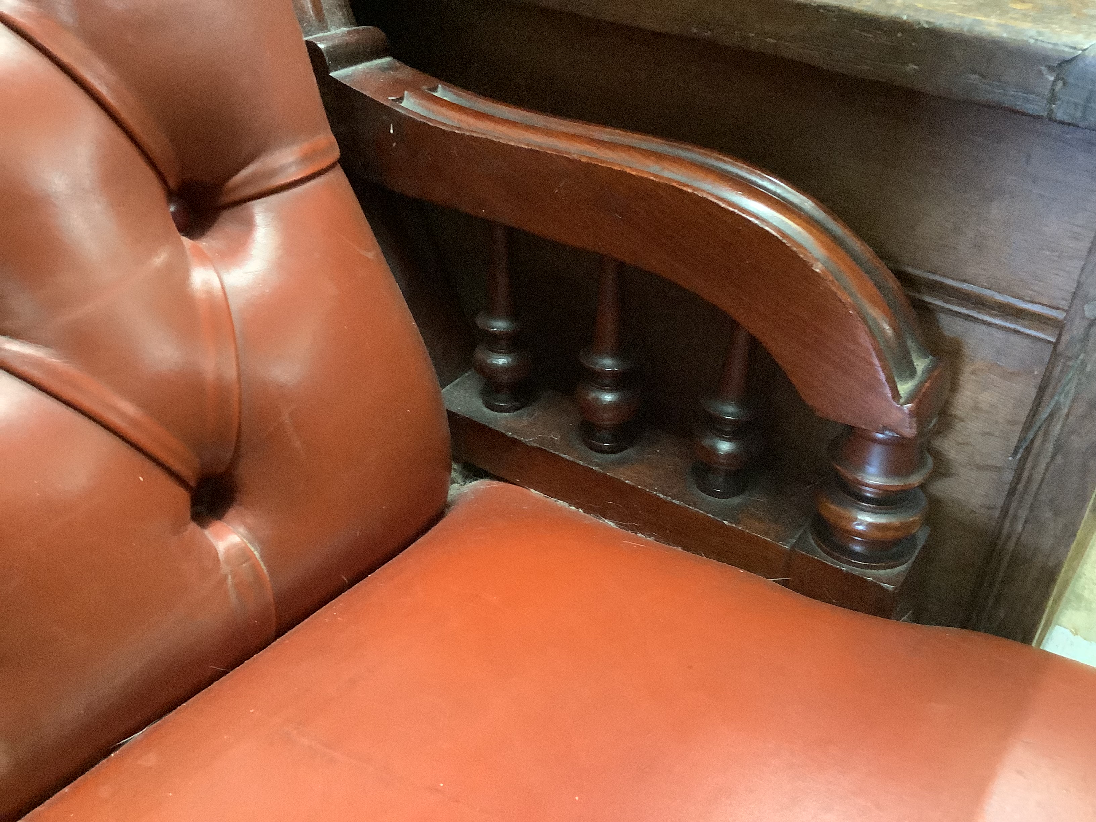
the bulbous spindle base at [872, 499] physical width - 6.1 centimetres
